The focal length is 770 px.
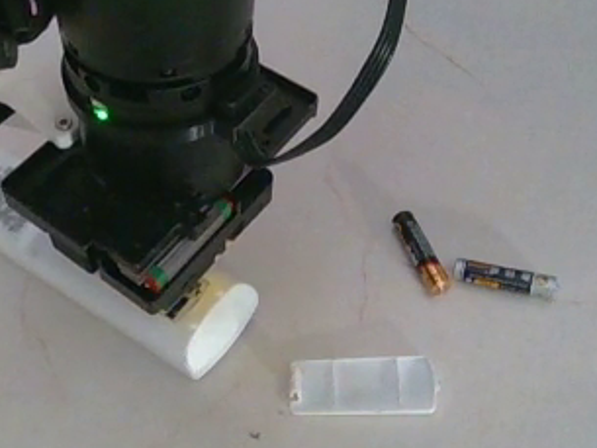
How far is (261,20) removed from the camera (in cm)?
47.4

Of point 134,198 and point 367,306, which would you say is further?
point 367,306

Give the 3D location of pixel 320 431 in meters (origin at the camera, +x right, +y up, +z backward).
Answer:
(0.008, -0.086, -0.322)

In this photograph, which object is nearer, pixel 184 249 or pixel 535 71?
pixel 184 249

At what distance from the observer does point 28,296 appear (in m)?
0.370

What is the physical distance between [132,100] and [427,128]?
0.230 metres

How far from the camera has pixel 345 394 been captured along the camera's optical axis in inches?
13.02

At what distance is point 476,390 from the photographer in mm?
328

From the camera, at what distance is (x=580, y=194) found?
15.02 inches

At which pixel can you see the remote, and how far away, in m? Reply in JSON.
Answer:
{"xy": [212, 333], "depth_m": 0.332}

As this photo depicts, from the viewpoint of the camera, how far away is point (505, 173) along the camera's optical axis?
1.285 ft

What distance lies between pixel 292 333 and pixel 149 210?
121 millimetres

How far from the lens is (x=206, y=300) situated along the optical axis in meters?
0.335

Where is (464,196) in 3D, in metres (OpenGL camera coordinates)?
(0.079, 0.013, -0.386)

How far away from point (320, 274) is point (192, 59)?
0.592 ft

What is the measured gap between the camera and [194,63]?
0.666 feet

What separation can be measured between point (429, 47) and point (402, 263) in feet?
0.476

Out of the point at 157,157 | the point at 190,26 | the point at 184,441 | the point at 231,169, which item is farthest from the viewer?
the point at 184,441
